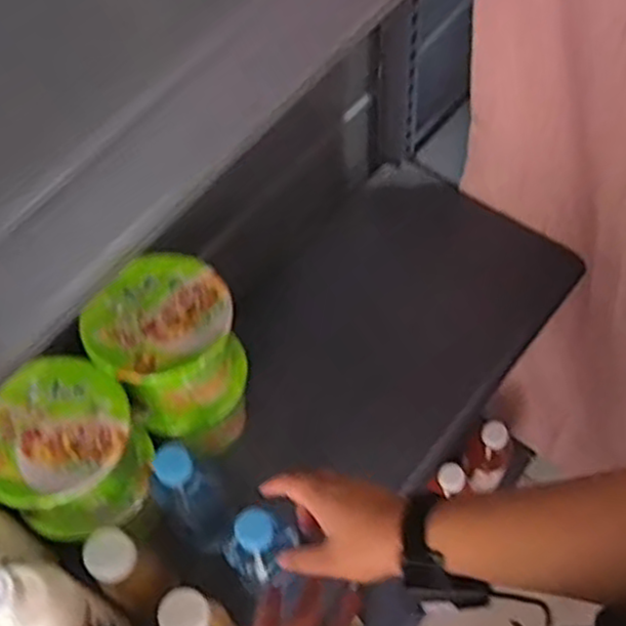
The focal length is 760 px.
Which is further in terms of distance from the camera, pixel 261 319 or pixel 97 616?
pixel 261 319

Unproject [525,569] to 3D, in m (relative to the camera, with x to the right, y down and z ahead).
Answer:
(0.150, 0.181, 0.513)

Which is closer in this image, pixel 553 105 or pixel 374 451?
pixel 553 105

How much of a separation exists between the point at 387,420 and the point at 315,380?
0.115m

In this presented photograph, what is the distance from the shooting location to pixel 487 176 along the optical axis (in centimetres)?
103.3

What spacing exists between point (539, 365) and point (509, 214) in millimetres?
332

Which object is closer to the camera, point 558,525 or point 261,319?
point 558,525

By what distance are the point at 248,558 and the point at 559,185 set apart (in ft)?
1.928

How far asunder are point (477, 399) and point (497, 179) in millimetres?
292

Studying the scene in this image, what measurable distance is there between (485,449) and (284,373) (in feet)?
1.462

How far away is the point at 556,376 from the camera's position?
1.251 metres

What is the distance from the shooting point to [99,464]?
66.0cm

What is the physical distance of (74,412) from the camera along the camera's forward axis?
0.685 meters

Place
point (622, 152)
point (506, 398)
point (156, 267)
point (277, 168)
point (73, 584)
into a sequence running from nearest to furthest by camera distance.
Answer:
point (73, 584) → point (156, 267) → point (622, 152) → point (277, 168) → point (506, 398)

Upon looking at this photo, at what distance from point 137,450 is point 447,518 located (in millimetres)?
341

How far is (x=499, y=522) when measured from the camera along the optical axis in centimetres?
52.2

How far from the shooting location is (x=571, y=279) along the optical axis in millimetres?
1008

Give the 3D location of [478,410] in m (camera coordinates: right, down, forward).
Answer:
(0.214, 0.126, 0.959)

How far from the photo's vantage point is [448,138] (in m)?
1.089

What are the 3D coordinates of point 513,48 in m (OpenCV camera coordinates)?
(0.220, -0.283, 0.853)

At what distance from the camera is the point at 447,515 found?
21.10 inches

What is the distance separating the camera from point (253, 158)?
101.4 cm

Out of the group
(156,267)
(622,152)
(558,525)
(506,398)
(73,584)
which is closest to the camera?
(558,525)
